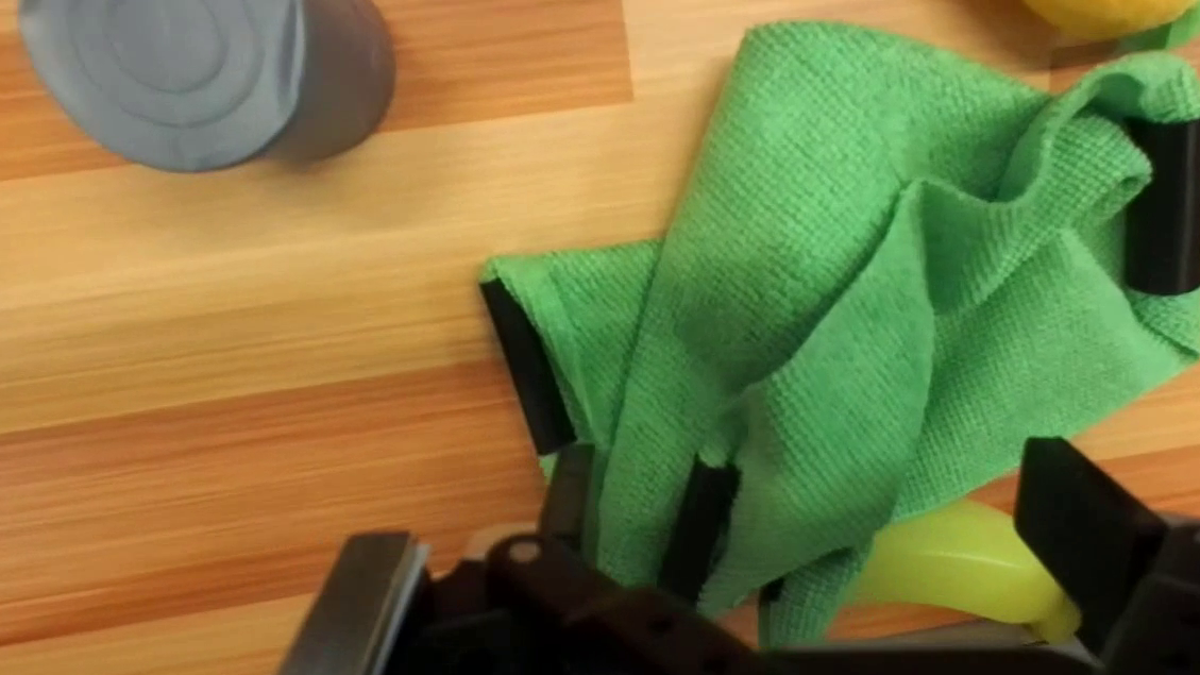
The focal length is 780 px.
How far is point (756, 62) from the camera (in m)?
0.180
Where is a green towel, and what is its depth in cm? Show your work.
Pixel: (876, 320)
Opposite edges: (726, 87), (1007, 470)
Apparent size = √((1007 - 726)² + (470 - 87)²) = 475 px
True size ≈ 11.9 cm
Distance from the camera = focal length × true size / apparent size = 780 × 11.9 / 475 = 19.5 cm
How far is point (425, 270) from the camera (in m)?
0.200
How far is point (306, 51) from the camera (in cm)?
13.3
